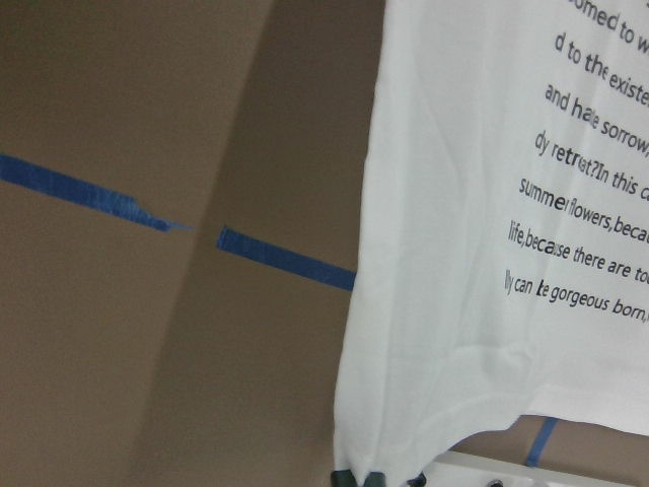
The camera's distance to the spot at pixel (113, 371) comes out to twenty-three centimetres.
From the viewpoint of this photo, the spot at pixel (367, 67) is twenty-two centimetres away.
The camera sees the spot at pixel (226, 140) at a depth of twenty-one centimetres.
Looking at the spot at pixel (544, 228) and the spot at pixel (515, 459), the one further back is the spot at pixel (515, 459).
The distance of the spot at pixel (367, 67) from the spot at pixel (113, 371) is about nineteen centimetres.
